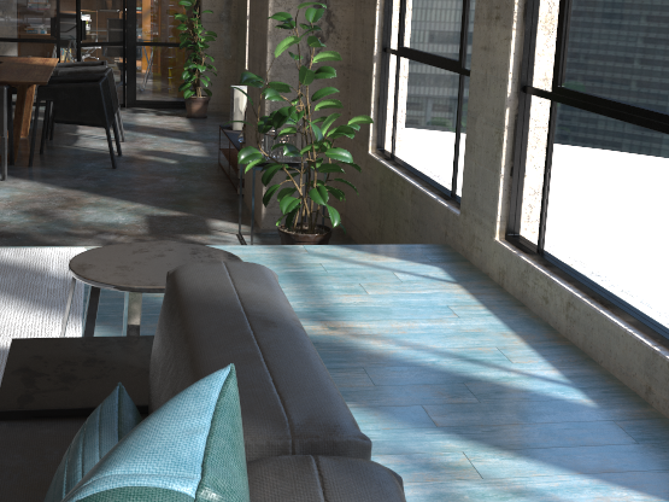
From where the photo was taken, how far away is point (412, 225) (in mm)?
5717

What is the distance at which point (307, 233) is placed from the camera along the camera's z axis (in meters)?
6.11

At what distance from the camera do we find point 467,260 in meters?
4.86

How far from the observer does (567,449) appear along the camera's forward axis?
292cm

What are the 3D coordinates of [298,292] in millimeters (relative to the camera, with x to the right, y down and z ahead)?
(-144, 164, 4236)

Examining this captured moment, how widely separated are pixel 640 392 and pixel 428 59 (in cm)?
275

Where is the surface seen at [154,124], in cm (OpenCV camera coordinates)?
(-201, -141, 1190)

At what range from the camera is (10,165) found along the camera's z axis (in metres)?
9.07

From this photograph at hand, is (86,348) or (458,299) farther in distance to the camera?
(458,299)

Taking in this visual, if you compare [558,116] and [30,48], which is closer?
[558,116]

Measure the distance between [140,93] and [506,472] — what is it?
11.2m

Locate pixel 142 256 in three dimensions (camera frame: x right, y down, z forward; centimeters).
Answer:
(-51, 1, 281)

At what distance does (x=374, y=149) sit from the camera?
6.66 meters

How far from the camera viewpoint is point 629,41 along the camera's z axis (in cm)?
351

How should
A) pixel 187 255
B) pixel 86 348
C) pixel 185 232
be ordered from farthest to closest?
pixel 185 232 > pixel 187 255 > pixel 86 348

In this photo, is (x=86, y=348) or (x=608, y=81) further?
(x=608, y=81)

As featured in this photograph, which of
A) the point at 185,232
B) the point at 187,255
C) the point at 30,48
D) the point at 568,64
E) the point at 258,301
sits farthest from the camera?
the point at 30,48

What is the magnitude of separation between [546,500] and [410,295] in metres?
1.71

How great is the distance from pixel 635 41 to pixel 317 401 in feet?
8.15

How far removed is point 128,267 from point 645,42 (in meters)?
1.81

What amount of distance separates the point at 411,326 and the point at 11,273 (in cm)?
164

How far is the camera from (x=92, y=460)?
1.41 metres

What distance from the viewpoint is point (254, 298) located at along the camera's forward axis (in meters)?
1.78
